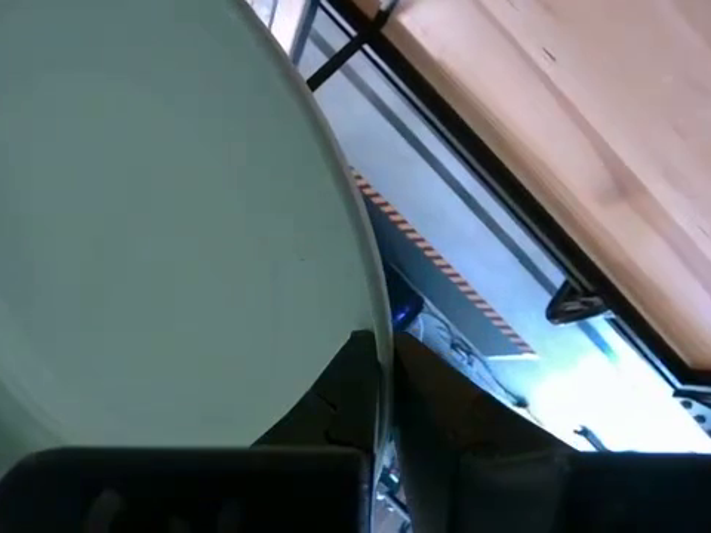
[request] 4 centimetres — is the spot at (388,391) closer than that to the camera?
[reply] No
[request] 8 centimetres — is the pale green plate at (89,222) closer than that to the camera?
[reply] No
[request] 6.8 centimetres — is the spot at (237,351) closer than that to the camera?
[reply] No
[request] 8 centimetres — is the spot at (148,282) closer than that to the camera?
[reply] No
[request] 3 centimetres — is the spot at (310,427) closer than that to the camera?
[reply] No
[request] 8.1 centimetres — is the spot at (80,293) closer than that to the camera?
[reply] No
